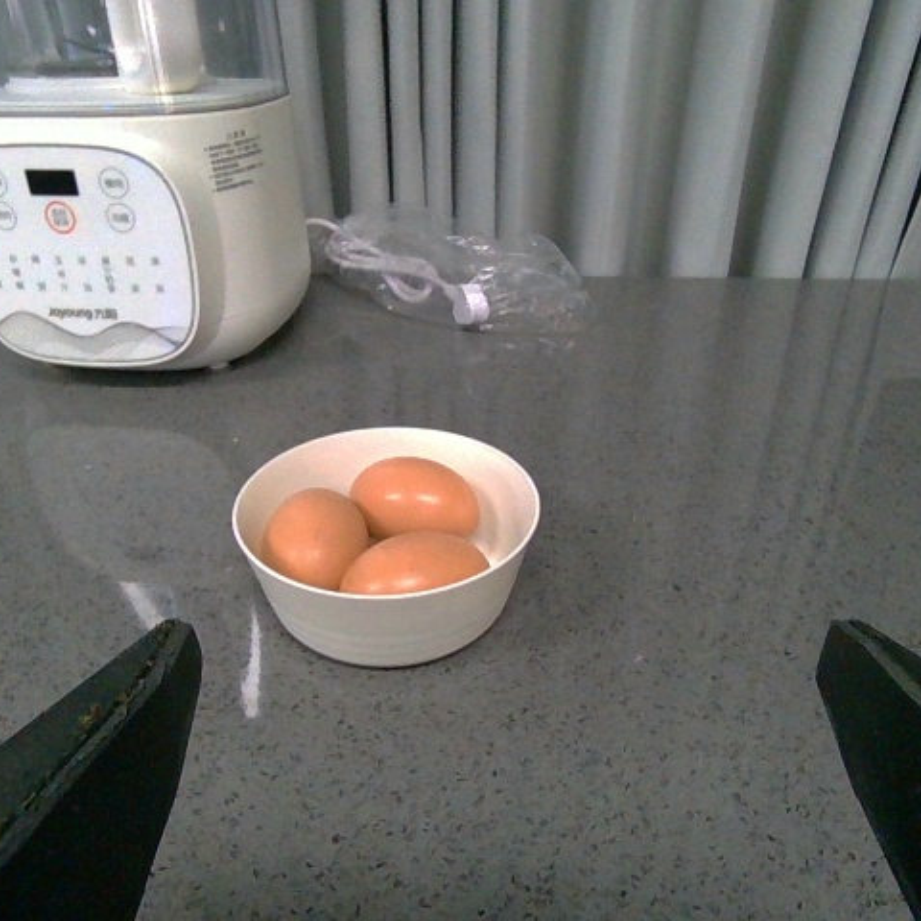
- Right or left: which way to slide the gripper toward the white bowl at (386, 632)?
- That's left.
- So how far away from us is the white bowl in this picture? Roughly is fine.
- Depth: 26 centimeters.
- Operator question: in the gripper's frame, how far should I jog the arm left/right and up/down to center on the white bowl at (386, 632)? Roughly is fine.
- Move the gripper 2 centimeters left and 11 centimeters down.
